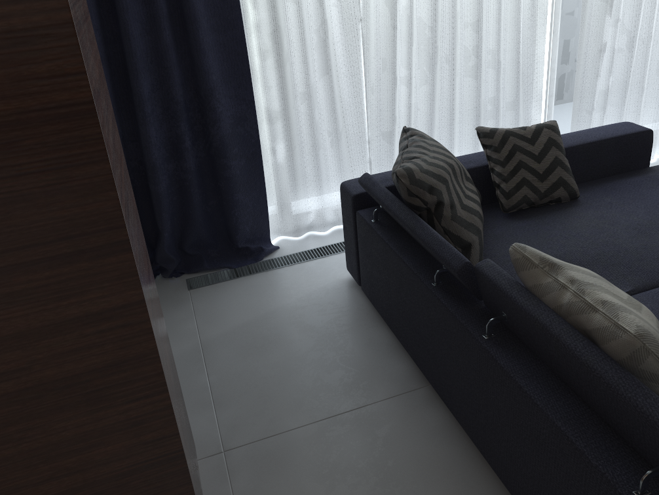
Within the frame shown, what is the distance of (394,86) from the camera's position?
2957 mm

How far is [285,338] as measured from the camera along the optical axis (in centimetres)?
246

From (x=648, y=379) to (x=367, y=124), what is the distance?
2038mm

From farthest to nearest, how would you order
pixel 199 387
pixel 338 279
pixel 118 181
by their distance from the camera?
pixel 338 279, pixel 199 387, pixel 118 181

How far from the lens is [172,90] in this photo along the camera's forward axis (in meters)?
2.58

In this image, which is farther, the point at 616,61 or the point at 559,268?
the point at 616,61

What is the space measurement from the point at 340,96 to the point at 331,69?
0.18 metres

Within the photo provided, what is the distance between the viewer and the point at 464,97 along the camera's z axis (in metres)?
3.20

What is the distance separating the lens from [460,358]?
1806 mm

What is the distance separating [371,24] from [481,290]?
1.67 meters

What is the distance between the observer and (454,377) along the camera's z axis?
1.89 m

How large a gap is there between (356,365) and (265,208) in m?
1.10

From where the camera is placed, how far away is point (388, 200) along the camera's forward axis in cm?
217

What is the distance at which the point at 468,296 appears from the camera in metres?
1.85

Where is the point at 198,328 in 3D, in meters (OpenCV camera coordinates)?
(-0.57, 0.35, 2.58)

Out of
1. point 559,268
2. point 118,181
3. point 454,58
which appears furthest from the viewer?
point 454,58

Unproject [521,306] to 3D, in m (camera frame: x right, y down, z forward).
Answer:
(0.50, 0.15, 1.53)

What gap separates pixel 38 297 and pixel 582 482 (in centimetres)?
122

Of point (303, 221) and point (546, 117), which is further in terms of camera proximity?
point (546, 117)

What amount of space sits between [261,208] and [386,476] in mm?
1592

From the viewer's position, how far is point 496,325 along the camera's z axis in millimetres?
1714

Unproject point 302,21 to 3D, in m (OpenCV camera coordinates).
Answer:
(-0.13, -1.08, 2.69)

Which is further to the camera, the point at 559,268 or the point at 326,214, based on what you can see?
the point at 326,214
